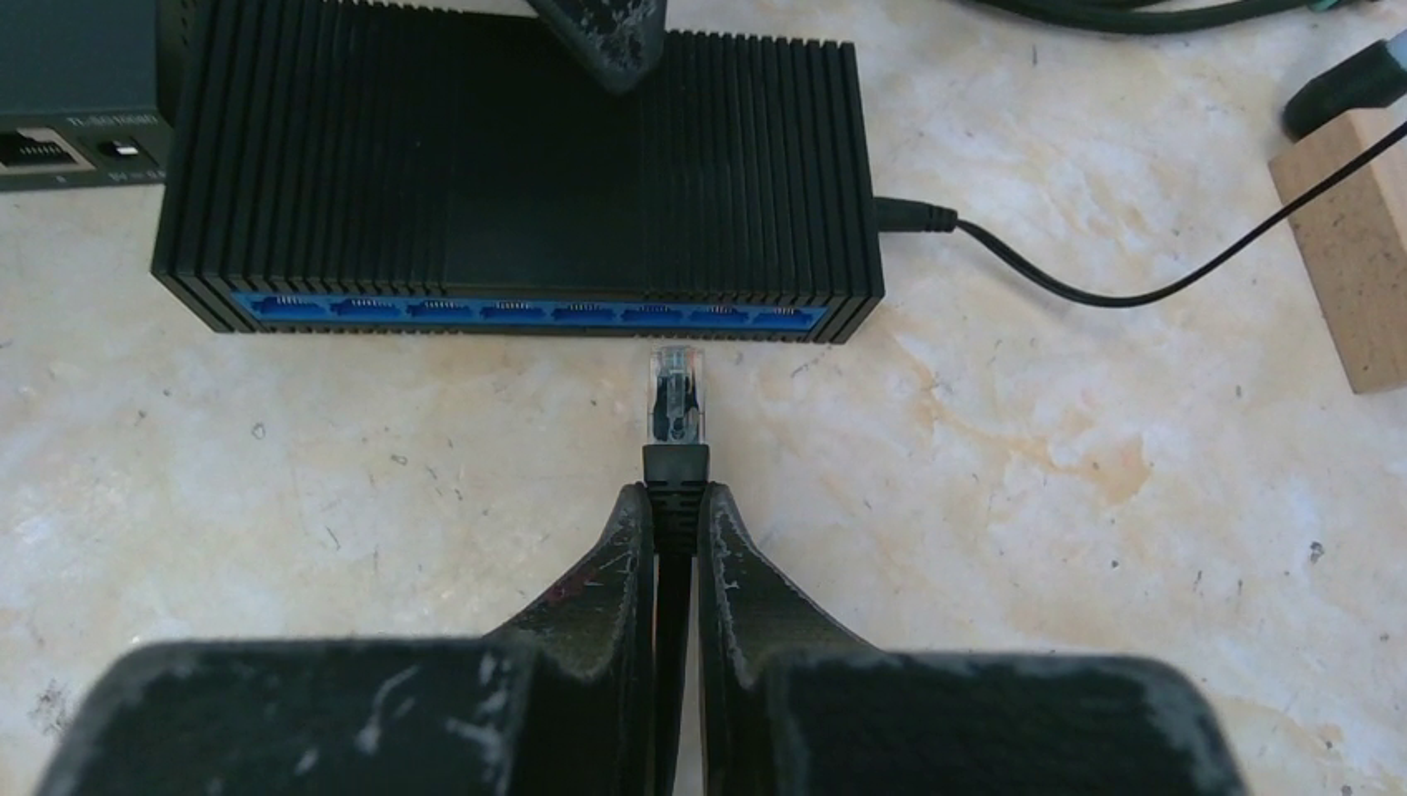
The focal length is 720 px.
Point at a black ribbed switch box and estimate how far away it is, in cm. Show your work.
Position in the image: (422, 186)
Edges: (173, 164), (868, 175)
Size in the image = √((868 - 173)² + (175 - 164)²) = 695 px
Physical size ≈ 13.8 cm
Distance from the camera = focal length × physical size / size in the image = 720 × 13.8 / 695 = 14.3 cm
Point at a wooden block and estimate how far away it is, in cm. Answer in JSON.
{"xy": [1351, 224], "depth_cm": 19.6}
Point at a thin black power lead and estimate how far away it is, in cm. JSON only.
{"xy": [906, 216], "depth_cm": 17.0}
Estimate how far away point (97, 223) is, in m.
0.153
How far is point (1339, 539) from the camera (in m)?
0.185
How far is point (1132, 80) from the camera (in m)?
0.217
